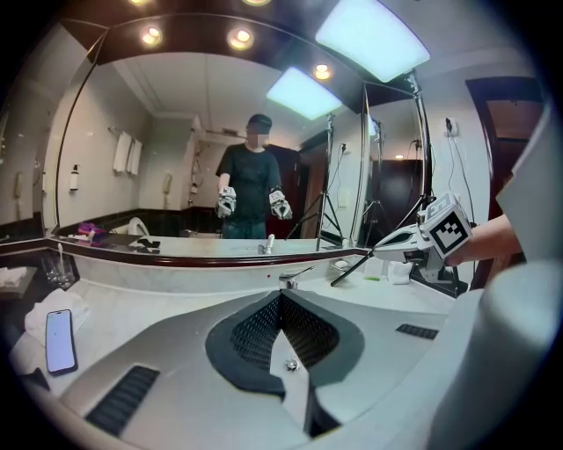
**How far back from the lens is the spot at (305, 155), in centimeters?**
About 204.8 cm

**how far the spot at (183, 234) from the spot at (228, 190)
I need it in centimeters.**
About 133.0 cm

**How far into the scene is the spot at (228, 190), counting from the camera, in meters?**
About 0.768 m

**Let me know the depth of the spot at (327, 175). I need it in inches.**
About 32.9 in

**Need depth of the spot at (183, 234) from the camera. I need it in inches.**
About 62.3 in

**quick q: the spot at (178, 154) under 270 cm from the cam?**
Yes

